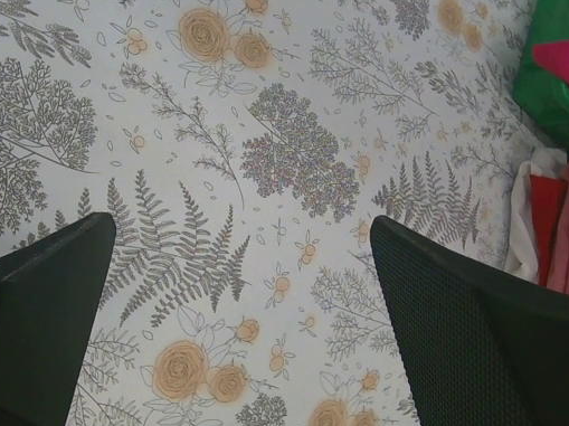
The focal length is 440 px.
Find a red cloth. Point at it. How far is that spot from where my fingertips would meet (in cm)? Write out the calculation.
Where the fingertips would meet: pixel (238, 226), depth ≈ 14.9 cm
Red cloth: pixel (548, 191), depth ≈ 45.5 cm
Ahead = object depth - fingertip depth = 45.5 - 14.9 = 30.6 cm
Right of the fingertips ≈ 32.3 cm
Down from the fingertips ≈ 0.2 cm
Distance = √(ahead² + right² + down²) = √(30.6² + 32.3² + 0.2²) = 44.5 cm
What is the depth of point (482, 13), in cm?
48.1
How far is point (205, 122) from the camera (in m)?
0.32
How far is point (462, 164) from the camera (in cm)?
45.4
